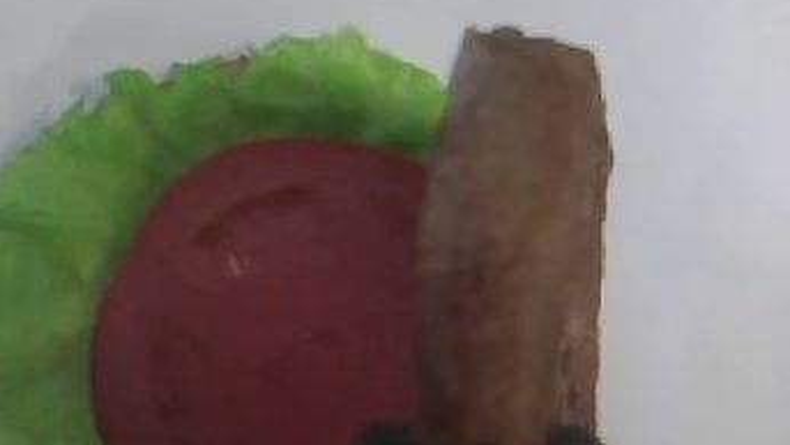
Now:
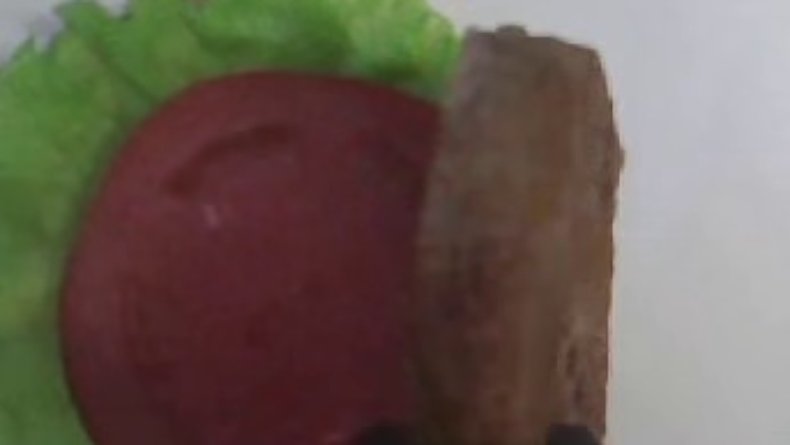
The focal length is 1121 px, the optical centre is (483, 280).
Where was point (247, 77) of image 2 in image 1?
[273, 142]
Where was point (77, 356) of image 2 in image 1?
[105, 390]
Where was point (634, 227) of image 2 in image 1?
[620, 289]
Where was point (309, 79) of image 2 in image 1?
[329, 146]
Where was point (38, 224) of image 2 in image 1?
[75, 269]
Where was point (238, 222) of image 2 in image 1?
[259, 273]
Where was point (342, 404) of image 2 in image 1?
[346, 443]
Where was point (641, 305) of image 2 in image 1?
[625, 362]
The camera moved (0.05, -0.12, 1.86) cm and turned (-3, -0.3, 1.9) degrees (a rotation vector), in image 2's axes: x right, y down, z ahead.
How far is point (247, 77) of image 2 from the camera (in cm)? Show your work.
Same point in image 1: (273, 142)
Lens distortion: small
Corrected for the turn = (273, 142) rotated by (3, 0.3, -1.9) degrees = (272, 89)
Disparity in x = 272 - 247 = 25 px
Pixels from centre = 272 - 483 = -211 px
Depth = (focal length × move right - pixels from centre × move ahead) / disparity = (1121 × 0.05 - (-211) × 1.86) / 25 = (56.05 - (-392.46)) / 25 = 448.51 / 25 = 17.9 cm
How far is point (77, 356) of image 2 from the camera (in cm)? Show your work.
Same point in image 1: (105, 390)
Lens distortion: small
Corrected for the turn = (105, 390) rotated by (3, 0.3, -1.9) degrees = (116, 343)
Disparity in x = 116 - 77 = 39 px
Pixels from centre = 116 - 483 = -367 px
Depth = (focal length × move right - pixels from centre × move ahead) / disparity = (1121 × 0.05 - (-367) × 1.86) / 39 = (56.05 - (-682.62)) / 39 = 738.67 / 39 = 18.9 cm
